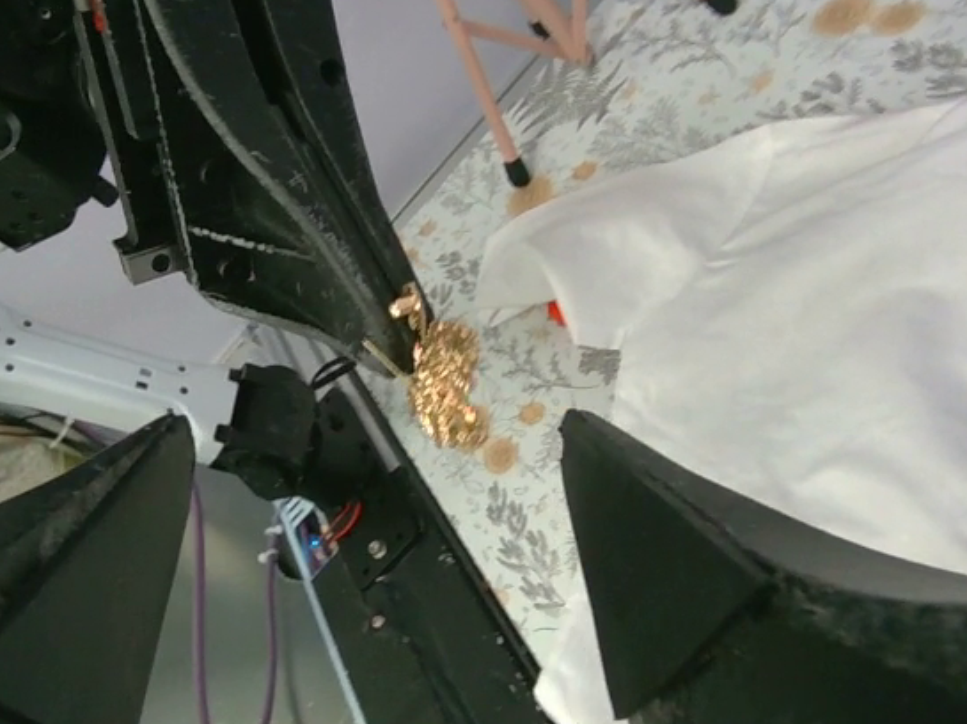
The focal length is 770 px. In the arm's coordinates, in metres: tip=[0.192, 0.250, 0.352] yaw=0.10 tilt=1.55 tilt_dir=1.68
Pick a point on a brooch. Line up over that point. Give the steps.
Brooch: at (442, 384)
Where the gripper would land: (882, 714)
Error right in the picture ≈ 0.001 m
Error up in the picture ≈ 0.020 m
Picture right, in the arm's axes = (cos(yaw), sin(yaw)) = (cos(0.10), sin(0.10)) = (0.995, 0.100)
Picture up, in the arm's axes = (-sin(yaw), cos(yaw)) = (-0.100, 0.995)
Move = error right × picture right + error up × picture up = 0.001 × (0.995, 0.100) + 0.020 × (-0.100, 0.995) = (-0.001, 0.020) m
Goal = tip + move = (0.192, 0.250) + (-0.001, 0.020) = (0.191, 0.270) m
Length of the move = √((-0.001)² + 0.020²) = 0.02002 m
Lined up before the move (within 0.02 m)? 0.02002 ≥ 0.02, so no
